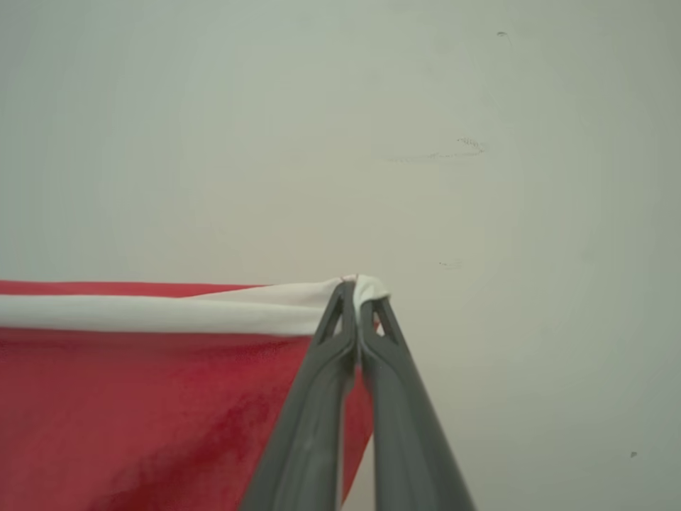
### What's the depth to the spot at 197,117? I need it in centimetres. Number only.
45.1

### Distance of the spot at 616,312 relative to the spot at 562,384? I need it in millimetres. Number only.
100

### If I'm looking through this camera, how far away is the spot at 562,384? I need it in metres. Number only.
0.308

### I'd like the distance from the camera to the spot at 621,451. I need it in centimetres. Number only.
28.6

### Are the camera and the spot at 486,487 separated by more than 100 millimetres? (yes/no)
yes

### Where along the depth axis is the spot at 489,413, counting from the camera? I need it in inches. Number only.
12.5

